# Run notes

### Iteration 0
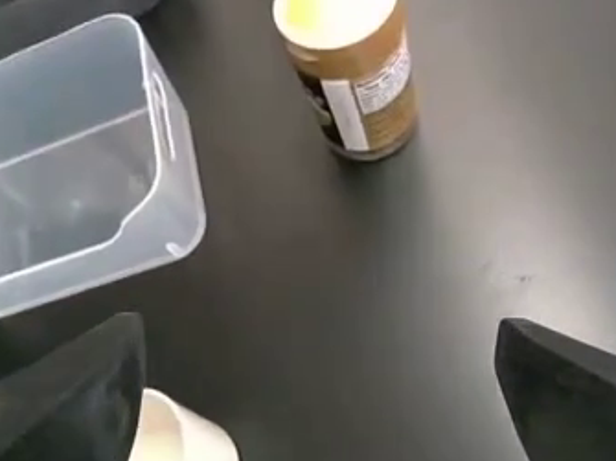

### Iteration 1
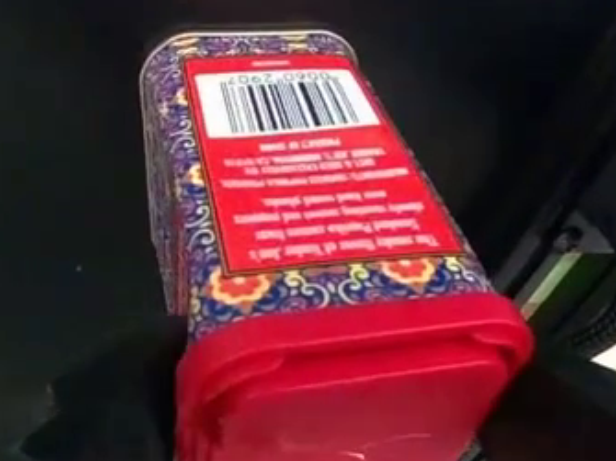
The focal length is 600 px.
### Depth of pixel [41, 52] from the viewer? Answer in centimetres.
11.7

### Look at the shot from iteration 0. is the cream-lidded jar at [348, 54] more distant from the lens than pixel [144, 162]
Nope

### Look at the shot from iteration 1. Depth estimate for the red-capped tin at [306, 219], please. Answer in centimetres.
8.8

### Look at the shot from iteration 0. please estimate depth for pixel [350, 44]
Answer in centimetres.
27.0

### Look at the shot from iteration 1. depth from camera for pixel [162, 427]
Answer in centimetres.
9.4

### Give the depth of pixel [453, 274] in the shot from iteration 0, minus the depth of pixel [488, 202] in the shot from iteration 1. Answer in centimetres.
14.8

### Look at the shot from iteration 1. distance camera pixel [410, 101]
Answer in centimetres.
15.0

